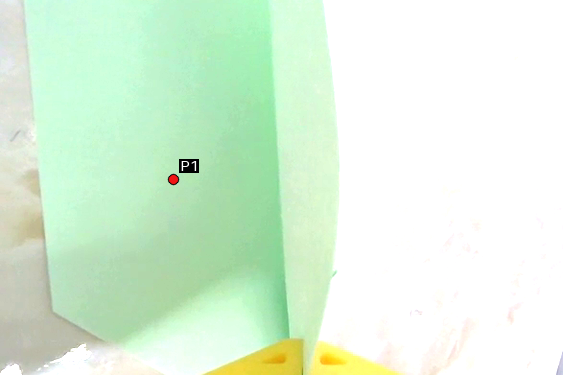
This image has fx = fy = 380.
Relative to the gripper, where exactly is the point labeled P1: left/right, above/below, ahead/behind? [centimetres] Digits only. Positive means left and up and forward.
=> [+3.4, +3.9, +2.3]
